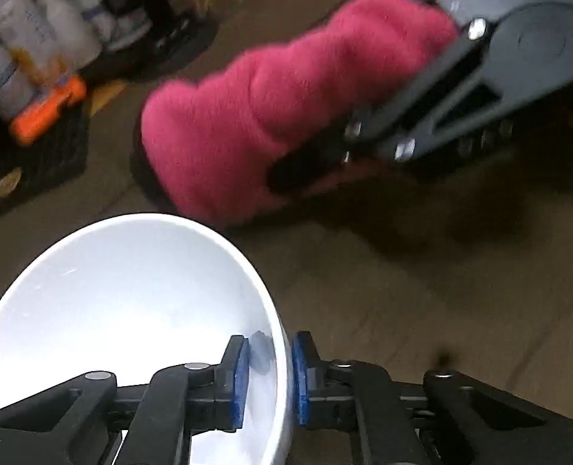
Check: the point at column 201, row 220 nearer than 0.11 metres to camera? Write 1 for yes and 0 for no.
0
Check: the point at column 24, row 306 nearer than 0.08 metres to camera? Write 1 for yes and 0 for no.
0
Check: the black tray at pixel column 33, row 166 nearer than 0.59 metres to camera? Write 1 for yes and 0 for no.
1
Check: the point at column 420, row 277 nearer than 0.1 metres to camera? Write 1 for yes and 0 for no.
0
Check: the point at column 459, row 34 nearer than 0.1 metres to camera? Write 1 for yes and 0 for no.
0
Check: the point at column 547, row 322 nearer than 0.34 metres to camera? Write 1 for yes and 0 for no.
1
